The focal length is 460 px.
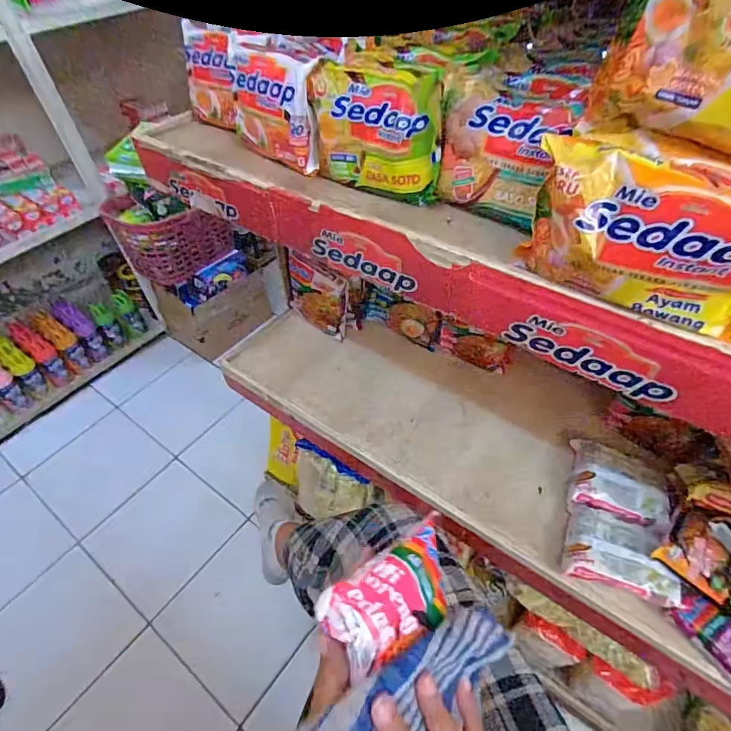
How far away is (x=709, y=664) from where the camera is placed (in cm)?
50.2

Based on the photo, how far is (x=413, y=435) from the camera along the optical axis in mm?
734

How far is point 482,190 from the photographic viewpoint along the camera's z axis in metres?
0.386

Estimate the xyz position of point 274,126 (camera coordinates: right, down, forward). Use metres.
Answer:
(-0.093, -0.242, 0.464)

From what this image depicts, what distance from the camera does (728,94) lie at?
236 mm

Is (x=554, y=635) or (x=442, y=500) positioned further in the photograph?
(x=554, y=635)

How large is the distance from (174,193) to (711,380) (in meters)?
0.574

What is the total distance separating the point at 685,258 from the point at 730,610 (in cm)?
47.0

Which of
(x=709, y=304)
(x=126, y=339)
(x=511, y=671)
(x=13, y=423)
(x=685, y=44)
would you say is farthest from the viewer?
(x=126, y=339)

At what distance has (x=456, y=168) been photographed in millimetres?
392

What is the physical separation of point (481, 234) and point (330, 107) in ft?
0.586

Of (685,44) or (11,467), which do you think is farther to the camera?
(11,467)

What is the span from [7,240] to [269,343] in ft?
2.899

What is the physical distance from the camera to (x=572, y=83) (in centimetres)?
36.6

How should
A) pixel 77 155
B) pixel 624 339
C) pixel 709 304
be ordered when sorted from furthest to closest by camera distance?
pixel 77 155
pixel 624 339
pixel 709 304

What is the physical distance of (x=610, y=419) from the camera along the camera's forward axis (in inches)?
27.82

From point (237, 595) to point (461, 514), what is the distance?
2.338 feet

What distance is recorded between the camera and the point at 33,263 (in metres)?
1.672

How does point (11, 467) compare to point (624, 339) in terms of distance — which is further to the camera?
point (11, 467)

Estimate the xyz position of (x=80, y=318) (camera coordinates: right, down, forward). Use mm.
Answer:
(-919, -152, 1472)

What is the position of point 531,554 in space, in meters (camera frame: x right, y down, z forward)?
(0.213, 0.243, 0.586)

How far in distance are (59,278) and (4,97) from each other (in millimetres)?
622

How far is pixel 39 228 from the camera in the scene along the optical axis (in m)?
1.238
